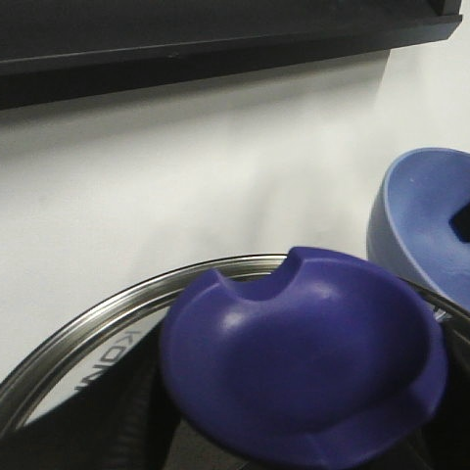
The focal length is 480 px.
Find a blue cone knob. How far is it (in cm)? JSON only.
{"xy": [306, 366], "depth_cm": 10.5}
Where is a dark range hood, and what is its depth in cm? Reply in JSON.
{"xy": [58, 49], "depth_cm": 23.1}
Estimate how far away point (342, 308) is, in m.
0.115
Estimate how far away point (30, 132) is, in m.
0.295
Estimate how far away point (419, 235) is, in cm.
33.5
